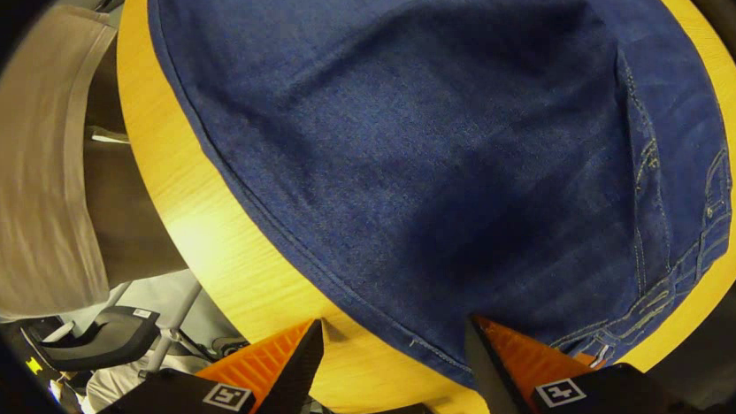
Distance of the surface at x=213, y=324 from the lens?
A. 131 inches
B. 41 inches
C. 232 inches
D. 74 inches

B. 41 inches

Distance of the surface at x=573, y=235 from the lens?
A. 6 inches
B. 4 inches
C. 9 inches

B. 4 inches

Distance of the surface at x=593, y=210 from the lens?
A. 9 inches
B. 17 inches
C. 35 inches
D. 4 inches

D. 4 inches

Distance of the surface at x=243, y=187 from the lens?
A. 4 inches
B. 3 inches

A. 4 inches

